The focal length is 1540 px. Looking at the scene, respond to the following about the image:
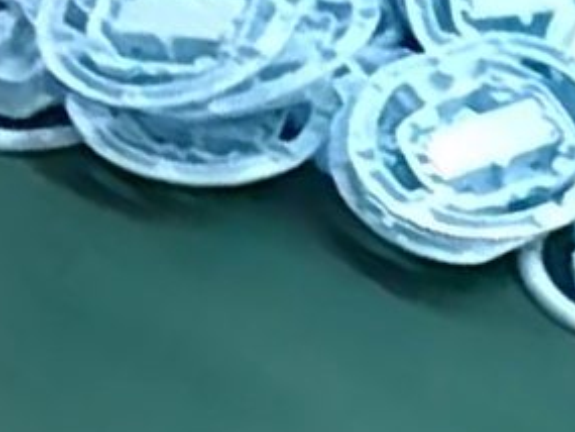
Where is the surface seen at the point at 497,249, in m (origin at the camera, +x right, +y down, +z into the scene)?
(0.081, 0.013, 0.592)

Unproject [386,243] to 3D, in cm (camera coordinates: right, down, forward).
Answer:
(3.8, 1.1, 60.0)

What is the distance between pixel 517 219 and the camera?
1.900 feet

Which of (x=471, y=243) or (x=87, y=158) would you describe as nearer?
(x=471, y=243)

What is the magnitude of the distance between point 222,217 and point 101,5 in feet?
0.368

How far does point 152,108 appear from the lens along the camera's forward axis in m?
0.620

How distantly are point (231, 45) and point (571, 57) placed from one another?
0.140m

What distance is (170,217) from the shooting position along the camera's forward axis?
0.615 m

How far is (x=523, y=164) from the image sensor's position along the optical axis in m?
0.602

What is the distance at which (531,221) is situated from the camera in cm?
57.8

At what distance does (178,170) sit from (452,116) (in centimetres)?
11.1

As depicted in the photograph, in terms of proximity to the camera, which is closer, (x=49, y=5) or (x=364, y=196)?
(x=364, y=196)

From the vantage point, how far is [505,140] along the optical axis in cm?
61.2

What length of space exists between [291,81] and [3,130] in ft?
0.430

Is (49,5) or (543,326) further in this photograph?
(49,5)

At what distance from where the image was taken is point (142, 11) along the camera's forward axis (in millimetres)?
657

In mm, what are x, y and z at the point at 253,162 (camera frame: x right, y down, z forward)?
(-13, -21, 624)

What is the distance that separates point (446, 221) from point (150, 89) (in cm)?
13.2

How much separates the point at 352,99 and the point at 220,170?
0.061m

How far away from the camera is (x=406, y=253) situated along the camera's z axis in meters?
0.597

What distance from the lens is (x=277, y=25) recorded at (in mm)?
628
